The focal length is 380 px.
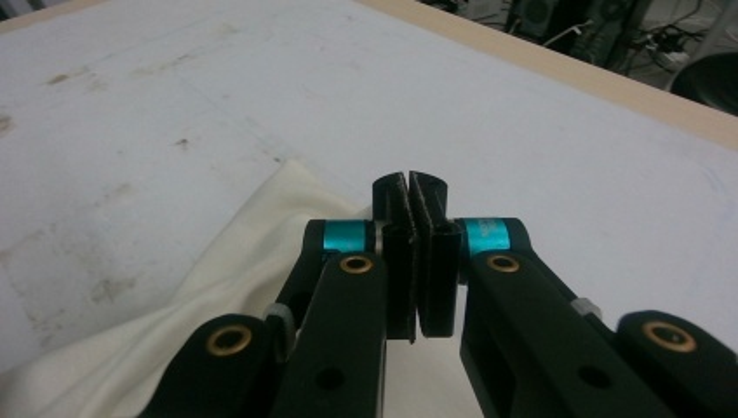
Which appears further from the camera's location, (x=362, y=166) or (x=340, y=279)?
(x=362, y=166)

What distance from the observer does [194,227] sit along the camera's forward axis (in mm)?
218

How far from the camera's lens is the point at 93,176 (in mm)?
252

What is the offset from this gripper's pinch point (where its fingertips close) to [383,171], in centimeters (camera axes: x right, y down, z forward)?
(0.1, -3.2, 12.7)

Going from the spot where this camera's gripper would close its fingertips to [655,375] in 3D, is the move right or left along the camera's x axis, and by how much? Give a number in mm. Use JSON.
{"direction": "right", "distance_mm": 33}

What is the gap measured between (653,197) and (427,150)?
0.445 feet

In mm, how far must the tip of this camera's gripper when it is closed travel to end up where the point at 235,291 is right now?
104

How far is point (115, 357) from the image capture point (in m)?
0.164

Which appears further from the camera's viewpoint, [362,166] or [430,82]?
[430,82]

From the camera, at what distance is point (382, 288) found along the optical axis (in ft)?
0.223

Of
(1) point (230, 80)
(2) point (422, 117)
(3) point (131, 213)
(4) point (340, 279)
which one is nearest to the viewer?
(4) point (340, 279)

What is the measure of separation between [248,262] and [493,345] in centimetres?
15.4

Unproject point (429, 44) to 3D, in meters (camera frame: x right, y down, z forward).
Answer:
(0.055, -0.147, 0.334)

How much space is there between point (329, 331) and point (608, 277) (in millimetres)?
185

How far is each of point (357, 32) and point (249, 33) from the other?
0.356 ft

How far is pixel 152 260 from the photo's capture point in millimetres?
203

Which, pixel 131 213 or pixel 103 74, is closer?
pixel 131 213

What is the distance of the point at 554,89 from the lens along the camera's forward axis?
28.1 cm

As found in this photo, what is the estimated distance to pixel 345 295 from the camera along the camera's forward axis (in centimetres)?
6.6

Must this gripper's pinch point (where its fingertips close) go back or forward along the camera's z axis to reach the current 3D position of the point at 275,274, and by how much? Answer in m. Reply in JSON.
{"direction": "forward", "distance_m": 0.073}

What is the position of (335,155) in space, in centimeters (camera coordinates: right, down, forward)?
(-2.1, -3.6, 25.1)

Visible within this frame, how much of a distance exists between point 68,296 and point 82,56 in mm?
280

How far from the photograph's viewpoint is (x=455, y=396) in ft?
0.517

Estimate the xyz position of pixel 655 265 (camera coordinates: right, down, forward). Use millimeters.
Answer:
(149, 29, 194)

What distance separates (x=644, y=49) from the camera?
57.17 inches

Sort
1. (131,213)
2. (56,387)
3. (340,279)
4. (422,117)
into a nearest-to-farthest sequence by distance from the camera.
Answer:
(340,279)
(56,387)
(131,213)
(422,117)

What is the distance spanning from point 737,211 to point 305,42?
0.340 metres
